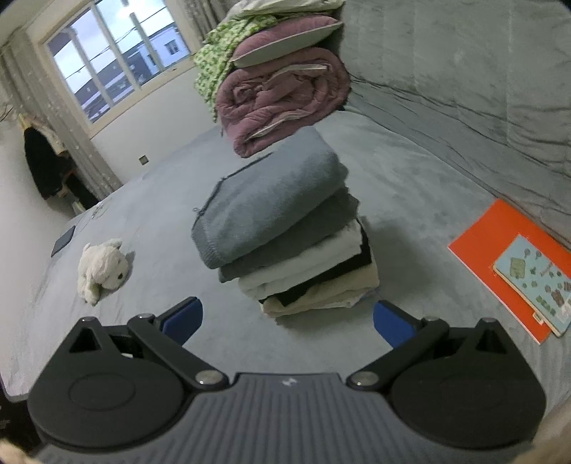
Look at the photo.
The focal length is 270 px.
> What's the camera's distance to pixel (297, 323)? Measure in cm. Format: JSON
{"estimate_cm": 41}
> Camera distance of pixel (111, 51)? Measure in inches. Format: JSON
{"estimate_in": 64}
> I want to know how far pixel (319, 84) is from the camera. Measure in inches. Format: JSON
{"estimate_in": 33}
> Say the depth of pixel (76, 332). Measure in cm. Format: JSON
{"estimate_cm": 6}
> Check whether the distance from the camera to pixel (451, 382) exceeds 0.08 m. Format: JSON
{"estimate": false}
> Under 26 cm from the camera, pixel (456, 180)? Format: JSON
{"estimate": false}
